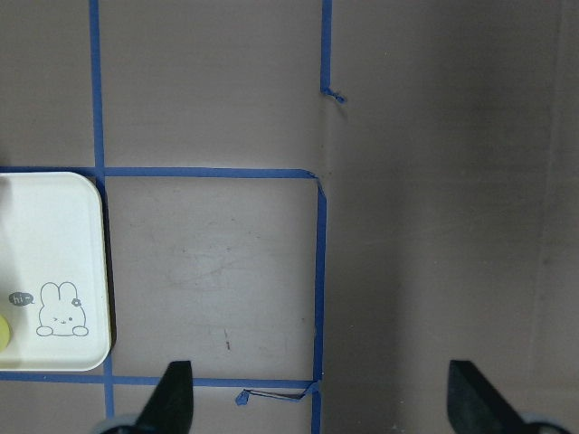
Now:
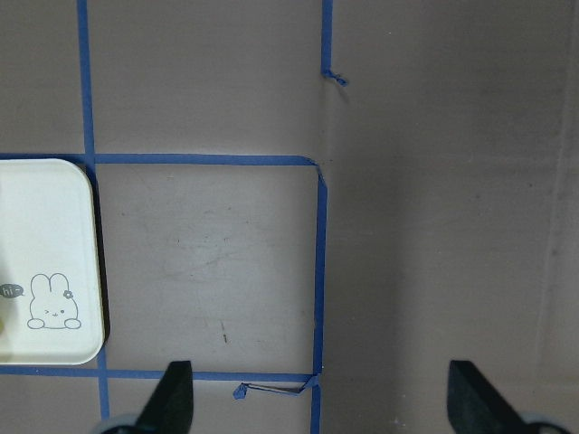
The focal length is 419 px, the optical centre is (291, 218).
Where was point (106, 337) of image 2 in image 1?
[112, 344]
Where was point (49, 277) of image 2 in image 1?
[58, 285]
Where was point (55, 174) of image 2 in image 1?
[67, 186]
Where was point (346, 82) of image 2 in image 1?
[345, 100]
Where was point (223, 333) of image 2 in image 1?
[226, 340]
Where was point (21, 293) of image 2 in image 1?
[31, 301]
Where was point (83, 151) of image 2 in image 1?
[94, 164]
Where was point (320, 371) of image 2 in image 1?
[320, 377]
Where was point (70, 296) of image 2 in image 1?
[78, 304]
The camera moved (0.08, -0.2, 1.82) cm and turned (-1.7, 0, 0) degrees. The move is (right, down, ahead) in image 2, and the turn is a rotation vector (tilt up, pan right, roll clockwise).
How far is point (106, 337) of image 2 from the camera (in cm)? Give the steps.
Match in image 1: (112, 344)
Lens distortion: small
Corrected for the turn = (112, 344) rotated by (1.7, 0, 0) degrees = (114, 331)
Disparity in x = 114 - 106 = 8 px, too small to triangulate
Estimated depth ~ 46.5 cm
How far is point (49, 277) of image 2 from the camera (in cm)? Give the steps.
Match in image 1: (58, 285)
Lens distortion: small
Corrected for the turn = (58, 285) rotated by (1.7, 0, 0) degrees = (59, 272)
Disparity in x = 59 - 49 = 10 px
Pixels from centre = 59 - 291 = -232 px
Depth = (focal length * move right - pixels from centre * move ahead) / disparity = (419 * 0.08 - (-232) * 1.82) / 10 = (33.52 - (-422.24)) / 10 = 455.76 / 10 = 45.6 cm
